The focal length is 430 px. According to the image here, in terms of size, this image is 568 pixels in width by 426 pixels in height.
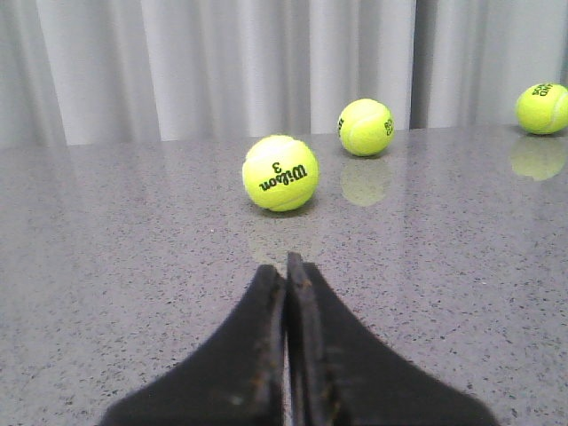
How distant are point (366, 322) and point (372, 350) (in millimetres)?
180

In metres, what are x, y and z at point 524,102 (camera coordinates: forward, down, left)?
(0.574, -0.119, -0.313)

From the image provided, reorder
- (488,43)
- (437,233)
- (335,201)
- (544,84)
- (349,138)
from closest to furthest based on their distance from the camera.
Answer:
(437,233) → (335,201) → (349,138) → (544,84) → (488,43)

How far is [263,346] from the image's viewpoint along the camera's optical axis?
7.7 centimetres

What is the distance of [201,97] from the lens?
0.664 m

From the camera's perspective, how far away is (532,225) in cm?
34.4

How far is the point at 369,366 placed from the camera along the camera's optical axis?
0.230 feet

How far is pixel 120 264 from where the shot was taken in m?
0.326

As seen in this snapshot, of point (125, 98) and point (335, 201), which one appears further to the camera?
point (125, 98)

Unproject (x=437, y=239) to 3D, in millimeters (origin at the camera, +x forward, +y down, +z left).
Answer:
(333, 35, -116)

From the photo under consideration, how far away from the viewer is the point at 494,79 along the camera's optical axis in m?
0.664

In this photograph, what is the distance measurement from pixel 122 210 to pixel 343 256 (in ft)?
0.740

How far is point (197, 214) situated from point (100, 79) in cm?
35.9

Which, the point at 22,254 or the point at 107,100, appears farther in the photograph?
the point at 107,100

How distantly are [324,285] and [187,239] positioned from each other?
0.878 ft

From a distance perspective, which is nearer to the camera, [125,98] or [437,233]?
[437,233]

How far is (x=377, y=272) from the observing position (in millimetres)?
294

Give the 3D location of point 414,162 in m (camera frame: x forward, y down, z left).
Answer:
(0.509, -0.036, -0.151)

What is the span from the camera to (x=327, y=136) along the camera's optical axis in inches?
25.60

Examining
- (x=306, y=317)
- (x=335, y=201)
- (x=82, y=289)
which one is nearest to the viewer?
(x=306, y=317)

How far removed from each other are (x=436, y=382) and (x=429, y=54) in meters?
0.645

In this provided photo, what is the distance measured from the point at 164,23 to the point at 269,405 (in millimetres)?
631

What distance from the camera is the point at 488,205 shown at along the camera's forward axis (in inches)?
15.20
